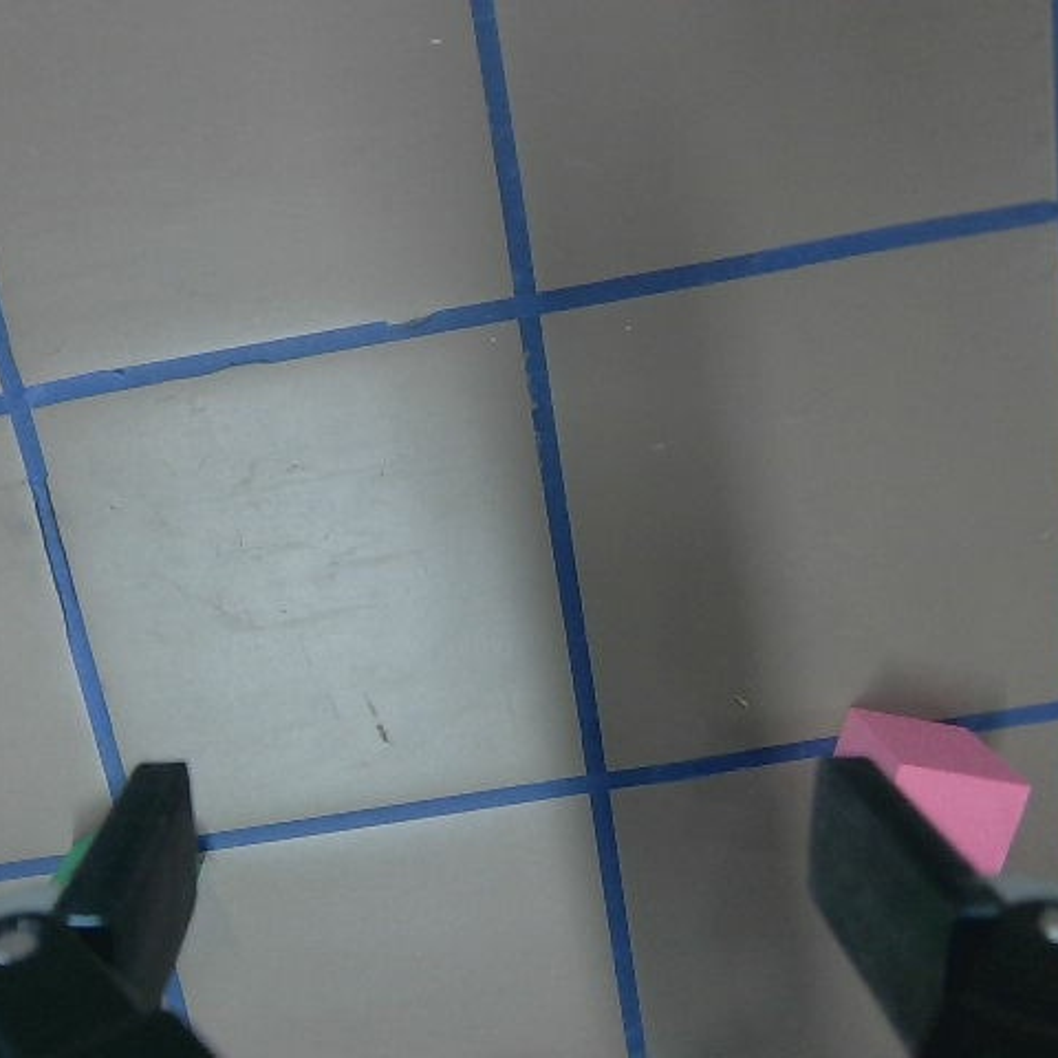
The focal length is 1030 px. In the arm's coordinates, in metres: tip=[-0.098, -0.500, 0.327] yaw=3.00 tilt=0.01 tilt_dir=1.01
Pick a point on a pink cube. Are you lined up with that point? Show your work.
Pink cube: pixel (942, 765)
Spot straight below the gripper: (472, 456)
Error right in the picture ≈ 0.203 m
Error up in the picture ≈ -0.134 m
Picture right, in the arm's axes = (cos(yaw), sin(yaw)) = (cos(3.00), sin(3.00)) = (-0.990, 0.141)
Picture up, in the arm's axes = (-sin(yaw), cos(yaw)) = (-0.141, -0.990)
Move = error right * picture right + error up * picture up = 0.203 * (-0.990, 0.141) + (-0.134) * (-0.141, -0.990) = (-0.182, 0.161) m
New position = tip + move = (-0.098, -0.500) + (-0.182, 0.161) = (-0.280, -0.339) m
Length of the move = sqrt((-0.182)^2 + 0.161^2) = 0.243 m
Lined up (within 0.02 m)? 0.243 >= 0.02, so no
